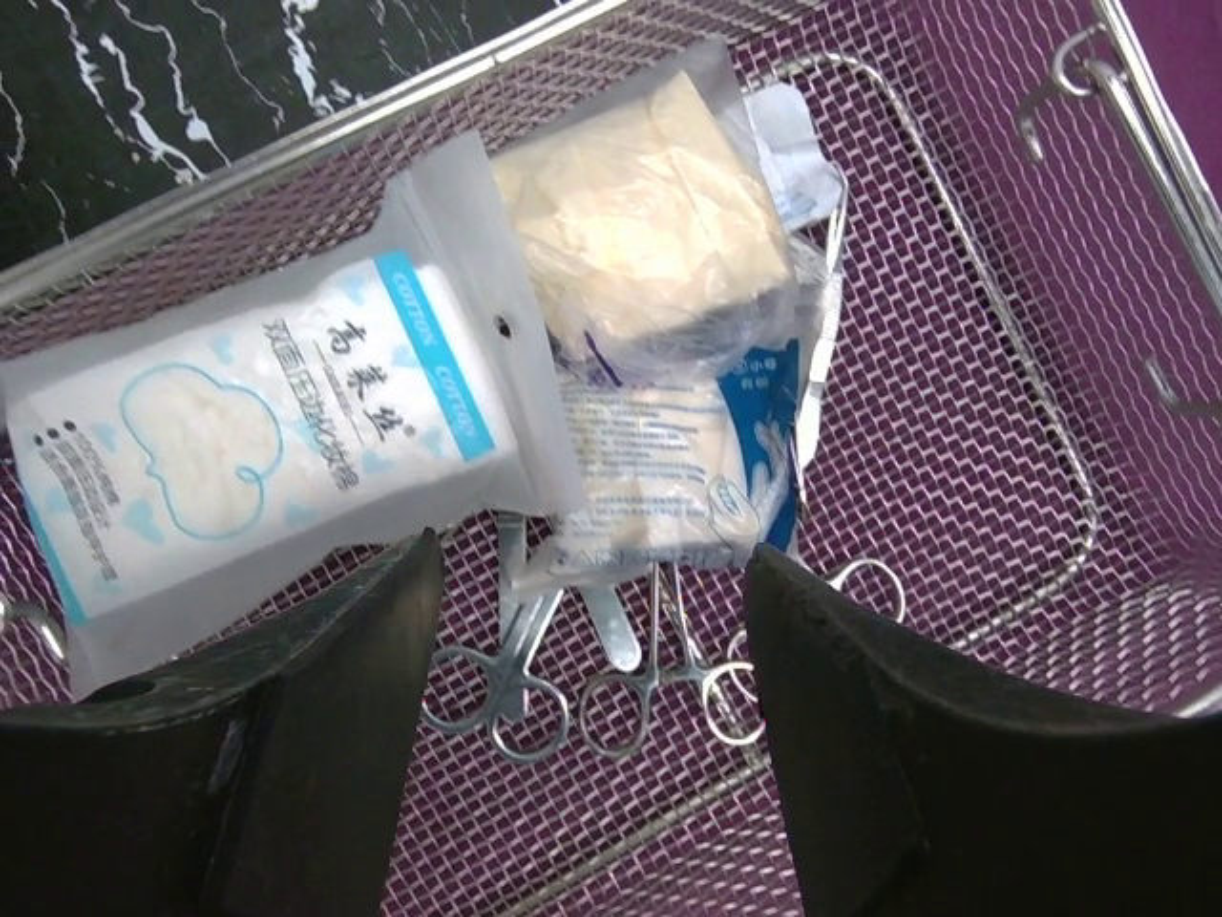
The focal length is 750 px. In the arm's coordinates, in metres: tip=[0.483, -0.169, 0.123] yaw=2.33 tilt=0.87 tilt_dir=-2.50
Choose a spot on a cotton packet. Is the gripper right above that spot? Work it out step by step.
Cotton packet: at (642, 211)
Going straight down, the gripper lands at: (561, 526)
Gap right in the image ~ 0.022 m
Gap up in the image ~ 0.092 m
Image right, in the arm's axes = (cos(yaw), sin(yaw)) = (cos(2.33), sin(2.33)) = (-0.688, 0.725)
Image up, in the arm's axes = (-sin(yaw), cos(yaw)) = (-0.725, -0.688)
Move = gap right * image right + gap up * image up = 0.022 * (-0.688, 0.725) + 0.092 * (-0.725, -0.688) = (-0.082, -0.047) m
New position = tip + move = (0.483, -0.169) + (-0.082, -0.047) = (0.401, -0.216) m
Distance to move = sqrt((-0.082)**2 + (-0.047)**2) = 0.095 m
Lined up (within 0.02 m)? 0.095 >= 0.02, so no
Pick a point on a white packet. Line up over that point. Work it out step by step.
White packet: at (358, 396)
Going straight down, the gripper lands at: (561, 526)
Gap right in the image ~ -0.056 m
Gap up in the image ~ 0.037 m
Image right, in the arm's axes = (cos(yaw), sin(yaw)) = (cos(2.33), sin(2.33)) = (-0.688, 0.725)
Image up, in the arm's axes = (-sin(yaw), cos(yaw)) = (-0.725, -0.688)
Move = gap right * image right + gap up * image up = -0.056 * (-0.688, 0.725) + 0.037 * (-0.725, -0.688) = (0.012, -0.066) m
New position = tip + move = (0.483, -0.169) + (0.012, -0.066) = (0.495, -0.235) m
Distance to move = sqrt(0.012**2 + (-0.066)**2) = 0.067 m
Lined up before moving (within 0.02 m)? 0.067 >= 0.02, so no
